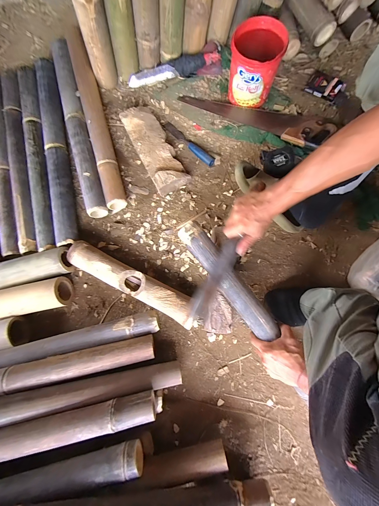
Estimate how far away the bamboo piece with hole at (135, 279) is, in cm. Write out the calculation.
Edges: (69, 247), (189, 313)
Real size ≈ 37.8 cm
Apparent size = √((189 − 69)² + (313 − 247)²) = 137 px
Focal length ≈ 210 px
Distance = focal length × real size / apparent size = 210 × 37.8 / 137 = 57.9 cm
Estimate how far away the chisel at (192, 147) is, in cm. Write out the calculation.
Edges: (164, 124), (214, 164)
Real size ≈ 20.7 cm
Apparent size = √((214 − 164)² + (164 − 124)²) = 64 px
Distance = focal length × real size / apparent size = 210 × 20.7 / 64 = 67.9 cm
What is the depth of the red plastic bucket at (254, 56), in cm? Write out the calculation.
Edges: (269, 16), (234, 105)
Real size ≈ 28.2 cm
Apparent size = √((269 − 234)² + (105 − 16)²) = 96 px
Distance = focal length × real size / apparent size = 210 × 28.2 / 96 = 61.7 cm
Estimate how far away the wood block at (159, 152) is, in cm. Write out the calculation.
Edges: (131, 108), (177, 189)
Real size ≈ 29.2 cm
Apparent size = √((177 − 131)² + (189 − 108)²) = 93 px
Distance = focal length × real size / apparent size = 210 × 29.2 / 93 = 65.9 cm
